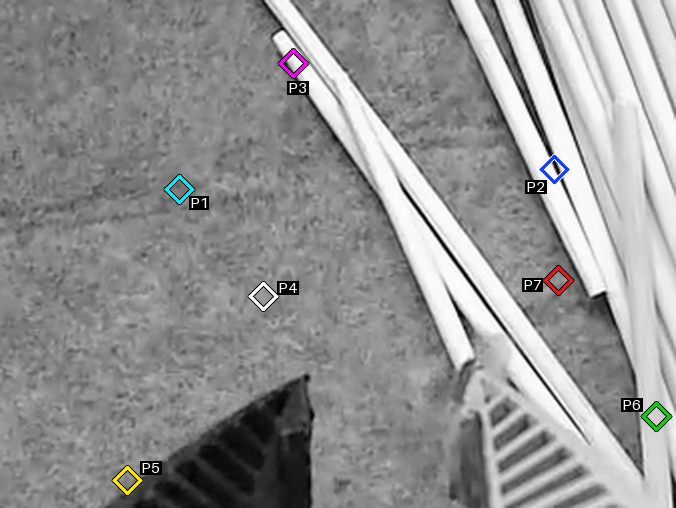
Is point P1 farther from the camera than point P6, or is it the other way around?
Point P1.
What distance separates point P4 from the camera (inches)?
About 9.4 inches.
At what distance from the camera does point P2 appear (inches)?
About 8.5 inches.
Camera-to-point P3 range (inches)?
About 9.4 inches.
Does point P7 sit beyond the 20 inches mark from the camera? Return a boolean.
False
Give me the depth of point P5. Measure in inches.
About 9.6 inches.
